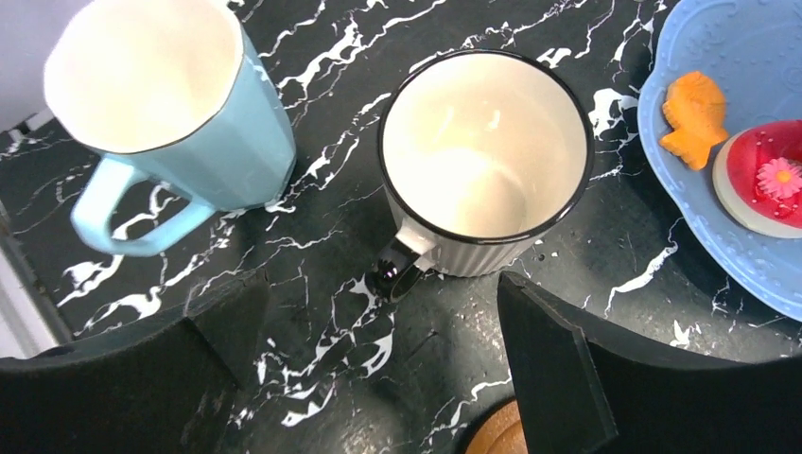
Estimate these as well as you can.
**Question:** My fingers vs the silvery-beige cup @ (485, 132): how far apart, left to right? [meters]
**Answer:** Right: 0.052 m.

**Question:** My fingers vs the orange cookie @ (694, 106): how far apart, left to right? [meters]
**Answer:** Right: 0.188 m.

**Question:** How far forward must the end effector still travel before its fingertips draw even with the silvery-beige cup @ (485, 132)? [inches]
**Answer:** About 3.5 in.

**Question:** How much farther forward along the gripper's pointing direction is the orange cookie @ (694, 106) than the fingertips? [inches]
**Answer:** About 5.2 in.

